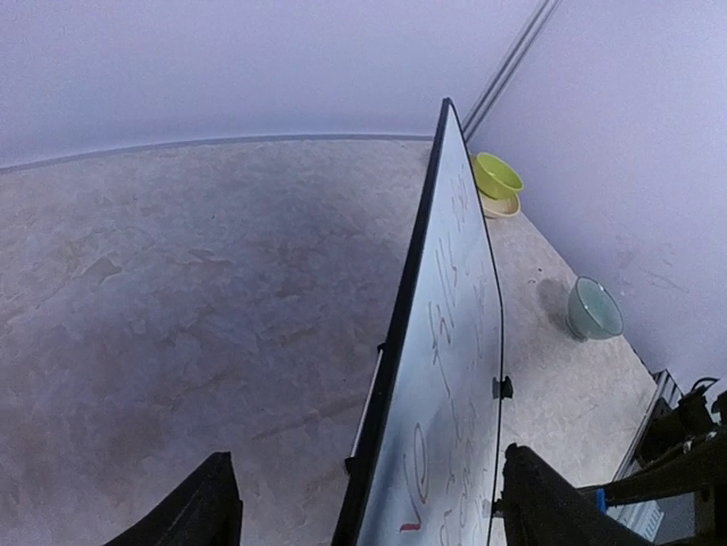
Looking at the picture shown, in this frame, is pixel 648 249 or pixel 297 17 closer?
pixel 297 17

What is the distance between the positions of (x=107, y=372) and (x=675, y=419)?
774 mm

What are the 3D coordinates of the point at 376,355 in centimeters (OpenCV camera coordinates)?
(1.3, 8.8, 42.6)

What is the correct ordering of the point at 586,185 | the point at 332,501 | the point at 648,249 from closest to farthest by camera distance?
the point at 332,501 < the point at 648,249 < the point at 586,185

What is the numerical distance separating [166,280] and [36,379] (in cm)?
16.7

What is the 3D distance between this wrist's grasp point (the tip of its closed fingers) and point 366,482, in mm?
14

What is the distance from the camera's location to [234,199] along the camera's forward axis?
489 mm

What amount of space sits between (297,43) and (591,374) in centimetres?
68.6

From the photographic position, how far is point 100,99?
410 mm

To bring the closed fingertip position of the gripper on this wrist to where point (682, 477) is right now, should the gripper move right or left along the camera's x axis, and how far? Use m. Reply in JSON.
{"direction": "right", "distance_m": 0.104}

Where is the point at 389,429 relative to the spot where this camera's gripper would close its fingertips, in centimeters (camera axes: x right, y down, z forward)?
(0.7, 0.0, 2.9)

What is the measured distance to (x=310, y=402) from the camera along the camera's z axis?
36.2 centimetres

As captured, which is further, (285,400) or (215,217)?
(215,217)

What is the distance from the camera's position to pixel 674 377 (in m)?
0.665

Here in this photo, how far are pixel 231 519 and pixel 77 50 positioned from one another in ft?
1.695

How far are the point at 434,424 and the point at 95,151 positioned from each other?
1.821 feet

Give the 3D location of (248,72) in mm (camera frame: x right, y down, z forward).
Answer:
(-170, -294, 520)

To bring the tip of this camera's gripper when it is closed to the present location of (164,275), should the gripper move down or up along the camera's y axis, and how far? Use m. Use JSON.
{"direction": "up", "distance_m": 0.049}

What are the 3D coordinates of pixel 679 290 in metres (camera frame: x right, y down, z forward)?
(0.636, 0.034, 0.636)

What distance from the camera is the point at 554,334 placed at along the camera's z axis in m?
0.585

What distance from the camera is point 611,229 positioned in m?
0.736

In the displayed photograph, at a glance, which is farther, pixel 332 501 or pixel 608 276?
pixel 608 276

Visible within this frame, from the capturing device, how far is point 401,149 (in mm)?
761

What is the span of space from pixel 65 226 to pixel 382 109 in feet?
1.951

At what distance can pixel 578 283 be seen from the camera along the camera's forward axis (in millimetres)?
602

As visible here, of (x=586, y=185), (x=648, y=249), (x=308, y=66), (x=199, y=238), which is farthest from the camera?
(x=586, y=185)

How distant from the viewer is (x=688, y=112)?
543 millimetres
